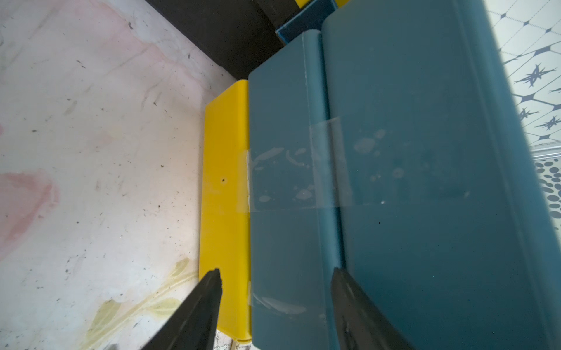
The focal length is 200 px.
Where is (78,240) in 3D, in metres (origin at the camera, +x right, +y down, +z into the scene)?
(-0.141, 0.047, 0.140)

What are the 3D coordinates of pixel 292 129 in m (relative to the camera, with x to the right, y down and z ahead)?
(0.011, -0.027, 0.137)

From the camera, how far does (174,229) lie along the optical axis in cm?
18.9

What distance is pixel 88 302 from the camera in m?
0.138

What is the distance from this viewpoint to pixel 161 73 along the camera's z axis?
205 millimetres

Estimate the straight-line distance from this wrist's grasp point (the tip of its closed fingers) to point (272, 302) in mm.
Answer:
48

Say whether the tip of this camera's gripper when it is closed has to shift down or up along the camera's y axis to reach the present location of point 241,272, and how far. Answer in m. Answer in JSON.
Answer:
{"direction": "down", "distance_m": 0.023}

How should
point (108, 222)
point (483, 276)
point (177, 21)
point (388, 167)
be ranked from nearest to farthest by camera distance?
point (483, 276) → point (388, 167) → point (108, 222) → point (177, 21)

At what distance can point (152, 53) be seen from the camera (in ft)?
0.662

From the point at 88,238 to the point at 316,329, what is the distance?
167mm

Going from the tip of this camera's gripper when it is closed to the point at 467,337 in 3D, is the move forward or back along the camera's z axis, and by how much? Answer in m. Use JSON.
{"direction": "back", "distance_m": 0.023}

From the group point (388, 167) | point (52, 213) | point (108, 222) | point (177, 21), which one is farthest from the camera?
point (177, 21)

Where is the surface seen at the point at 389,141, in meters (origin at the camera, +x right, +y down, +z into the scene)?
(0.056, -0.013, 0.098)

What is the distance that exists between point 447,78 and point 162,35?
0.837 ft

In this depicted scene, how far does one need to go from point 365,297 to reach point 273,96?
13.2 cm

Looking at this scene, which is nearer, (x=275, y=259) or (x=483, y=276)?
(x=483, y=276)

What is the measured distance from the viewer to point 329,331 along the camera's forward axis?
0.341ft

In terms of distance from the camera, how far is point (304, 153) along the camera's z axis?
0.418 ft

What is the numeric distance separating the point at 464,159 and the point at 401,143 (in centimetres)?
2.4

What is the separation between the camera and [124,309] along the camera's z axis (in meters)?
0.152

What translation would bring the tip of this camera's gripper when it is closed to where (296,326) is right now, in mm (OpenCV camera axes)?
(12, 37, 22)

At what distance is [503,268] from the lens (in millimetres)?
69

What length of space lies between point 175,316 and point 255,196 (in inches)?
3.68

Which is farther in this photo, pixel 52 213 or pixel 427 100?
pixel 52 213

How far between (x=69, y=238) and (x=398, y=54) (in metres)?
0.231

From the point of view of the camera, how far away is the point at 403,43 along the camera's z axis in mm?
98

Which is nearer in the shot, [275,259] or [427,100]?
[427,100]
